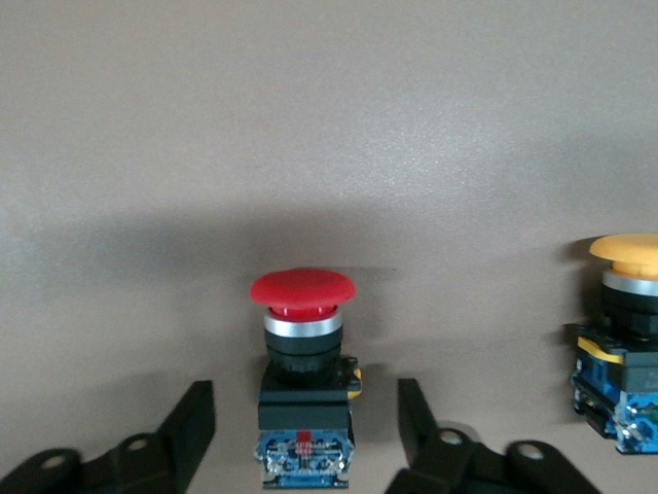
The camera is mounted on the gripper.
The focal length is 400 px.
Estimate how far the orange-yellow-capped button at 631,252 sits to the left or right of the gripper tips.
1: 118 mm right
2: 118 mm left
1: 118 mm right
Which way, up or down in the wrist camera picture, should the jaws move so they point straight at the red-capped button at 302,293?
1: up
2: down
1: up
Looking at the wrist camera feed, what's the up/down separation between the orange-yellow-capped button at 631,252 and the gripper's pointing line?
1: 61 mm down
2: 61 mm up
2: 61 mm up
